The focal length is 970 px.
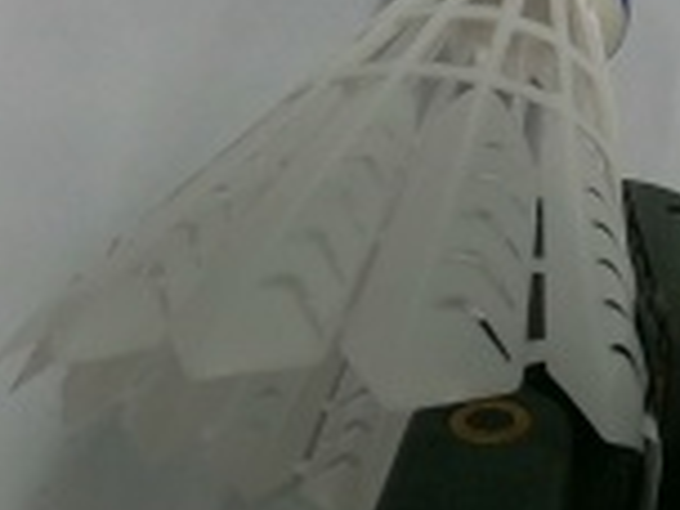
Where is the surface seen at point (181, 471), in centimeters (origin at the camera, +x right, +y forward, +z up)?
(-1.7, 11.1, -2.4)

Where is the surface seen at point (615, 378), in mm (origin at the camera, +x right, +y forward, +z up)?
(23, 80, -10)

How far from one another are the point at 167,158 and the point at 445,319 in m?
0.062

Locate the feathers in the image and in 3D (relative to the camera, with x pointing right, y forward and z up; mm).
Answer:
[606, 369], at (23, 80, -10)

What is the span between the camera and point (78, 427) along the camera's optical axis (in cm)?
12.7

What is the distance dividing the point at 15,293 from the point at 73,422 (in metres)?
0.018

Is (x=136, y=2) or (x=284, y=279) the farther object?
(x=136, y=2)

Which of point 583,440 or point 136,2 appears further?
point 136,2

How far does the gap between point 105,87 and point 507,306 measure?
0.075m

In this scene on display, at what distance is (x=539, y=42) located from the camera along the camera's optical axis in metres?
0.084

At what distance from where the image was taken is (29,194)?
0.134 m

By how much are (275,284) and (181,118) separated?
57mm

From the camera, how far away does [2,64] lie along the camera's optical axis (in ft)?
0.454

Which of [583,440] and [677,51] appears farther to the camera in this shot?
[677,51]

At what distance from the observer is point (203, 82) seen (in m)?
0.132

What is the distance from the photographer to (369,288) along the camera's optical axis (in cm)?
8.1

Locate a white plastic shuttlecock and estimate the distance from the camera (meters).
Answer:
(463, 185), 0.083 meters

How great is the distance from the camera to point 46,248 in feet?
0.434

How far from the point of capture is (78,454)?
127mm
